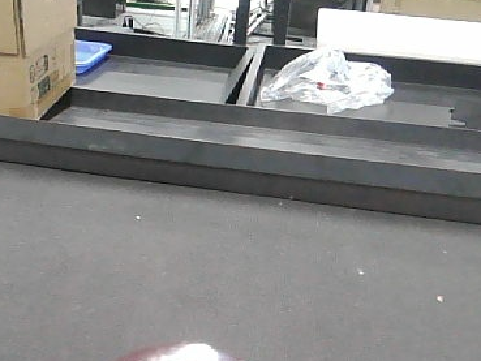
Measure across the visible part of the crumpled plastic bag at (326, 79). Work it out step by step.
Real span ≈ 29.7 cm
Edge pixels: (276, 74), (392, 87)
Span in the image = √((392 − 276)² + (87 − 74)²) = 117 px
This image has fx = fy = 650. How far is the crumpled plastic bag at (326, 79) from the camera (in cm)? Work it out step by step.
Depth = focal length × real span ÷ span in the image = 650 × 29.7 ÷ 117 = 165.0 cm
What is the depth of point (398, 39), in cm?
207.8
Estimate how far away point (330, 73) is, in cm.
156.2
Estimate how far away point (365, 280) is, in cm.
79.6
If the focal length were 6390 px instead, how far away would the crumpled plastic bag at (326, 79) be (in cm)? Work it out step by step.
Depth = focal length × real span ÷ span in the image = 6390 × 29.7 ÷ 117 = 1622.1 cm
